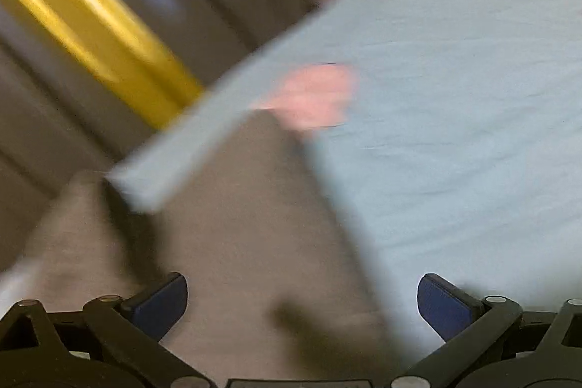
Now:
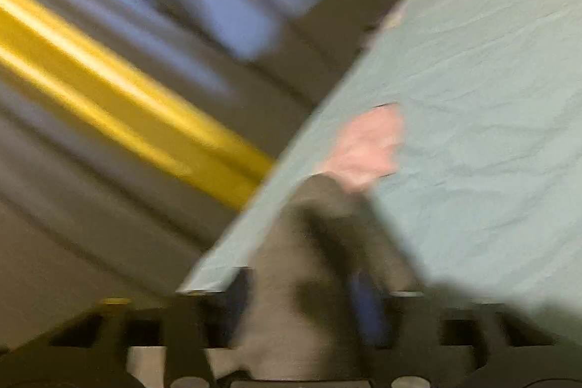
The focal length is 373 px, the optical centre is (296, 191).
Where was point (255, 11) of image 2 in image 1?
out of view
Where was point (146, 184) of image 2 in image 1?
[70, 84]
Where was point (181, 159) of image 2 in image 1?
[110, 65]
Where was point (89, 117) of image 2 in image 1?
[30, 7]
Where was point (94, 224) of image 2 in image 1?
[11, 118]
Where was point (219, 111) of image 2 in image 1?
[159, 25]
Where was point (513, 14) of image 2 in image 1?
[477, 25]
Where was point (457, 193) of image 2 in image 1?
[391, 158]
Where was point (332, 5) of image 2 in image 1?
out of view
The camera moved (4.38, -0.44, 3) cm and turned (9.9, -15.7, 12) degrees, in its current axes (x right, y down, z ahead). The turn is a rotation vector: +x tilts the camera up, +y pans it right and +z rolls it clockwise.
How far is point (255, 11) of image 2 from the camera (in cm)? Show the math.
In image 1: out of view, so can't triangulate
Depth by eye ~ 123.3 cm
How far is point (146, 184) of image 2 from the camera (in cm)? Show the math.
In image 1: (70, 84)
Lens distortion: too large to triangulate
Depth by eye ~ 135.6 cm
